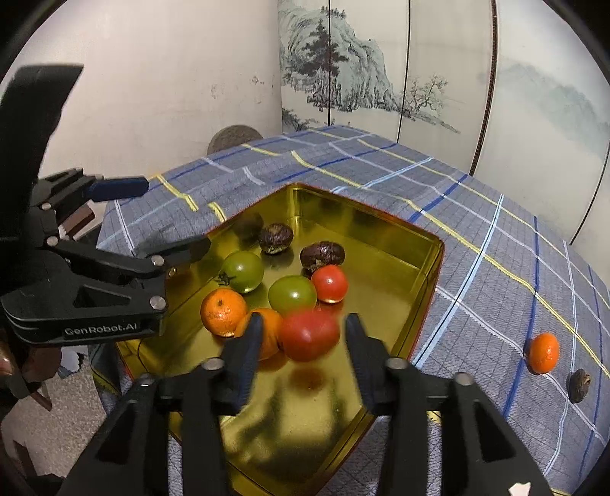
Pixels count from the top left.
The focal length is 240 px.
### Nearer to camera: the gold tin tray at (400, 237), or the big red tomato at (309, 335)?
the big red tomato

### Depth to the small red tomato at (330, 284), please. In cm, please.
18.2 cm

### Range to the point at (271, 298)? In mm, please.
172 mm

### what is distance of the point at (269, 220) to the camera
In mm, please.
250 mm

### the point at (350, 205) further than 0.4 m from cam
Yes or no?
no

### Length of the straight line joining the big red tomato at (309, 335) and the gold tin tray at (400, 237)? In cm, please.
15.4 cm

